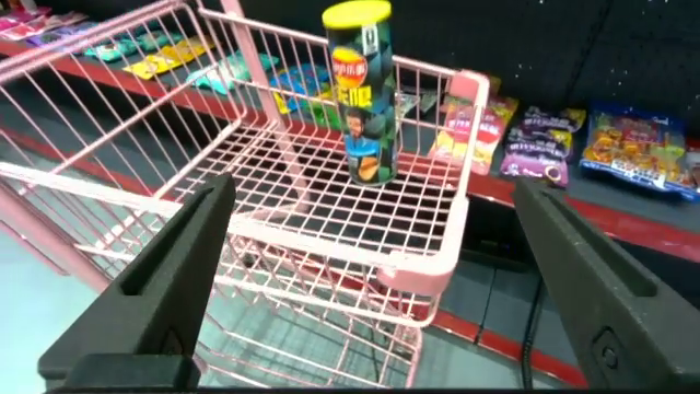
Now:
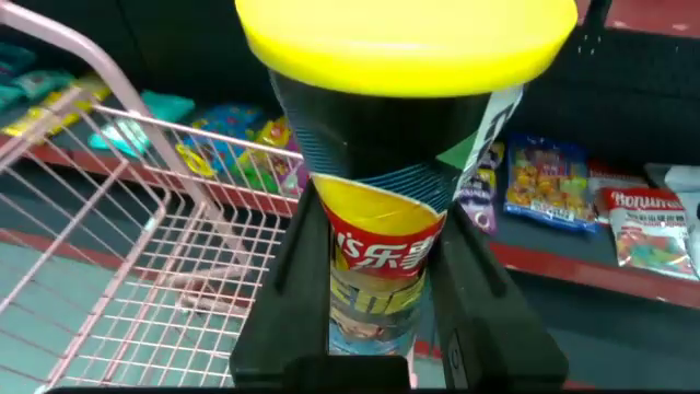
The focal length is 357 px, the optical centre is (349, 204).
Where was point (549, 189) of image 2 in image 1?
[636, 152]
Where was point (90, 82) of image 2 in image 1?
[195, 40]
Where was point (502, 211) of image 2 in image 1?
[577, 168]
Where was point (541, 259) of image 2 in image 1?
[620, 221]
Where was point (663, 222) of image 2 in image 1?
out of view
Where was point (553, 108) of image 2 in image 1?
[649, 74]
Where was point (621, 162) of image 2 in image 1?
out of view
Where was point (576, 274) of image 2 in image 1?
[663, 243]
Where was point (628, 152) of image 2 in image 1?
out of view
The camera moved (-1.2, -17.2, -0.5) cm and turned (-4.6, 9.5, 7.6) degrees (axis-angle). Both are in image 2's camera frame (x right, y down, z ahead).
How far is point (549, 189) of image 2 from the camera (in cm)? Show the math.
Match in image 1: (636, 152)
Lens distortion: small
Corrected for the turn = (636, 152) rotated by (4.6, -9.5, -7.6) degrees = (543, 99)
Shift in y = 99 - 189 = -90 px
Pixels from centre = 99 - 204 = -105 px
Depth = (focal length * move down - pixels from centre * move ahead) / shift = (357 * (-17.2) - (-105) * (-0.5)) / (-90) = (-6140.4 - 52.5) / (-90) = -6192.9 / (-90) = 68.8 cm
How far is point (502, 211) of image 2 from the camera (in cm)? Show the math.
Match in image 1: (577, 168)
Lens distortion: small
Corrected for the turn = (577, 168) rotated by (4.6, -9.5, -7.6) degrees = (496, 119)
Shift in y = 119 - 211 = -92 px
Pixels from centre = 119 - 204 = -85 px
Depth = (focal length * move down - pixels from centre * move ahead) / shift = (357 * (-17.2) - (-85) * (-0.5)) / (-92) = (-6140.4 - 42.5) / (-92) = -6182.9 / (-92) = 67.2 cm
